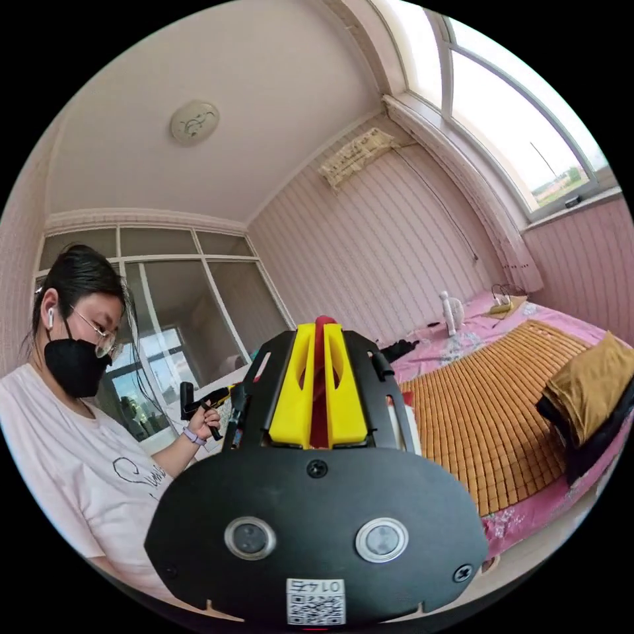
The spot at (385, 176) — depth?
~1.542 meters.
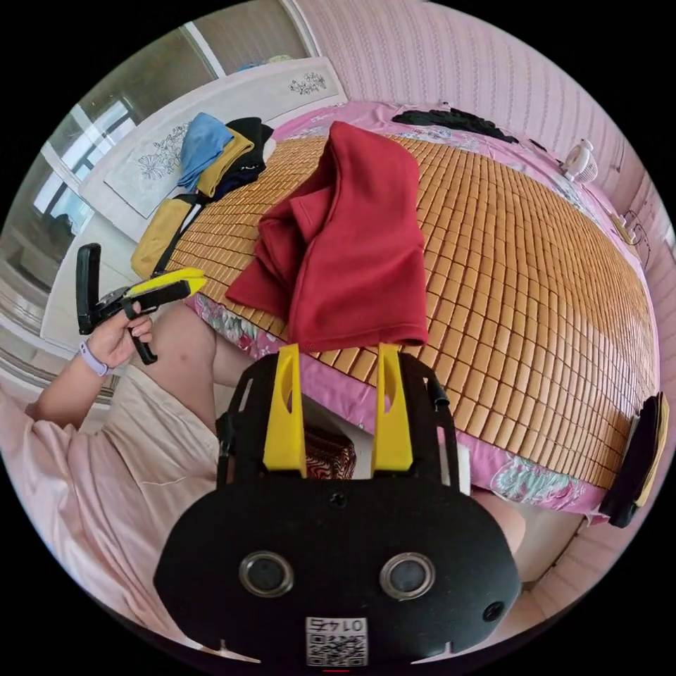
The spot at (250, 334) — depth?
~0.338 meters.
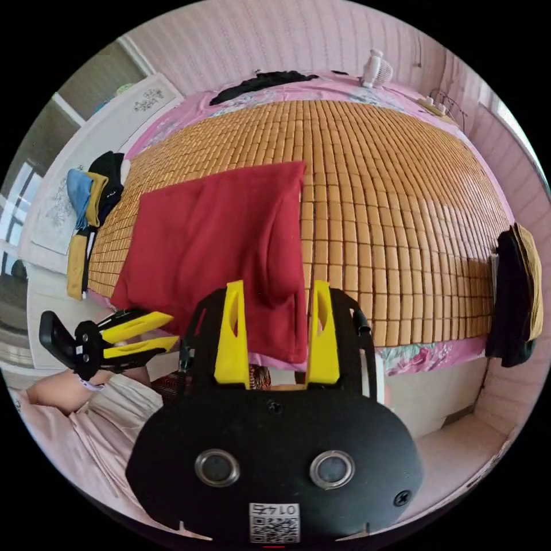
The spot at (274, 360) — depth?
~0.234 meters.
